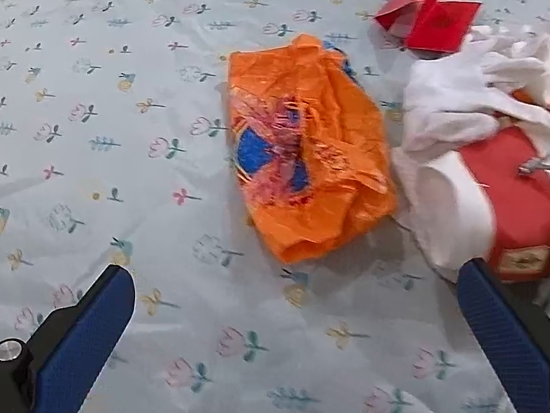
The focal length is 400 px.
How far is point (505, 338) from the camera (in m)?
0.078
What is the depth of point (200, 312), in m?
0.184
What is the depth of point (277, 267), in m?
0.200
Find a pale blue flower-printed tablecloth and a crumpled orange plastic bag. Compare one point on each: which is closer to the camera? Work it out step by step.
Pale blue flower-printed tablecloth: pixel (46, 129), depth ≈ 24.8 cm
Crumpled orange plastic bag: pixel (310, 142), depth ≈ 22.4 cm
Depths: 22.4 < 24.8
Closer: crumpled orange plastic bag
